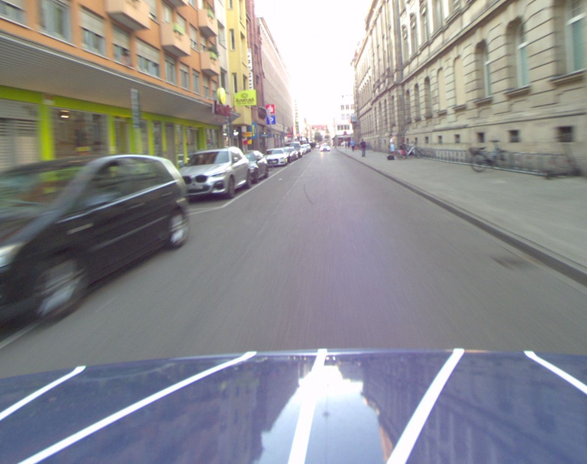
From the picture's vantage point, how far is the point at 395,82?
3466cm

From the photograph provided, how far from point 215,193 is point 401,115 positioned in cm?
2795

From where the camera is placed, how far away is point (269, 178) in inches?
809

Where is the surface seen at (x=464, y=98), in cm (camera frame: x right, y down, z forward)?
(929, -715, 2027)

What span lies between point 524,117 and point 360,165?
13.7 meters

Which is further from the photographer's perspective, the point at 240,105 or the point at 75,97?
the point at 240,105

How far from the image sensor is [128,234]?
5.37 meters

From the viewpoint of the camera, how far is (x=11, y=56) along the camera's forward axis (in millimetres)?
8462

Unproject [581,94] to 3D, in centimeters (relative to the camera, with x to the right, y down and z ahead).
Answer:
(848, -397, 1069)

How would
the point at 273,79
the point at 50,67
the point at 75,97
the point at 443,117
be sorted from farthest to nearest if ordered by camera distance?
the point at 273,79 → the point at 443,117 → the point at 75,97 → the point at 50,67

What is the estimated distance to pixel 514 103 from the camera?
14820mm

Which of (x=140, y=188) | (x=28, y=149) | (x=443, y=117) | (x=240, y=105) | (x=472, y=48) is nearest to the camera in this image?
(x=140, y=188)

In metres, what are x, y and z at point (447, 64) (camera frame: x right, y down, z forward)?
(9.23, -9.92, 22.03)

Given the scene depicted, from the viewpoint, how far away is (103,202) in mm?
5538

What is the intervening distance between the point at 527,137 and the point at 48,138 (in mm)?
15561

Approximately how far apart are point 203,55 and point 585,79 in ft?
70.3

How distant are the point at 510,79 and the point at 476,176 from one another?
4723 millimetres

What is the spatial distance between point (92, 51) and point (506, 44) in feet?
51.7

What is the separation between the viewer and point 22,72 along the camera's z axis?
9.22 meters

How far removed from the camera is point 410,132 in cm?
3356

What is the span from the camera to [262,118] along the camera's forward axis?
47.1m

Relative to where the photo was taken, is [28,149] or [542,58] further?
[542,58]
